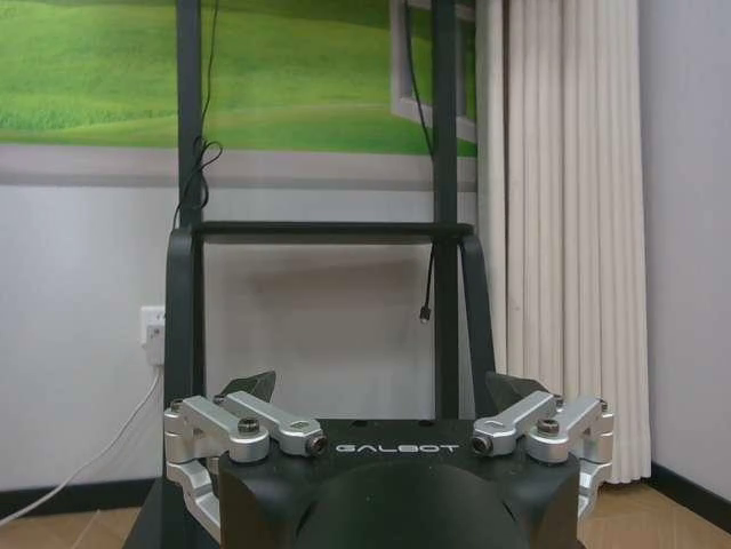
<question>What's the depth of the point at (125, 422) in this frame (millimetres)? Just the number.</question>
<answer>951</answer>
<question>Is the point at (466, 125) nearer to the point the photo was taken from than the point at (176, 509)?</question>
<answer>Nope.</answer>
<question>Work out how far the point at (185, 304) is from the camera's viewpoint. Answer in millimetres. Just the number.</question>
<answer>716</answer>
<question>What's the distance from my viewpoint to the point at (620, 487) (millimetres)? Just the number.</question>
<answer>1011</answer>
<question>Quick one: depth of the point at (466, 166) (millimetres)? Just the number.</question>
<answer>1068</answer>
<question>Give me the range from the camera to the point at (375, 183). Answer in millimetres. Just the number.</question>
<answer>1030</answer>
